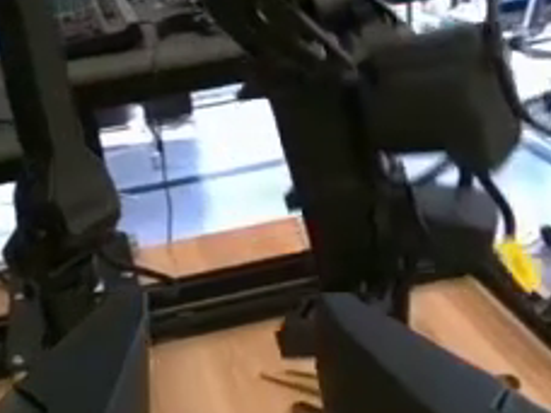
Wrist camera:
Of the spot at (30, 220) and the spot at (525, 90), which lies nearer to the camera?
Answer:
The spot at (30, 220).
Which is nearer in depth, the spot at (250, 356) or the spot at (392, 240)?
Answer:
The spot at (392, 240).
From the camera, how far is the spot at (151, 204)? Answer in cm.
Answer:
Approx. 290.6 cm.
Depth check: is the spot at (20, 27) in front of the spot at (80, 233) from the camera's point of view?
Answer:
Yes.
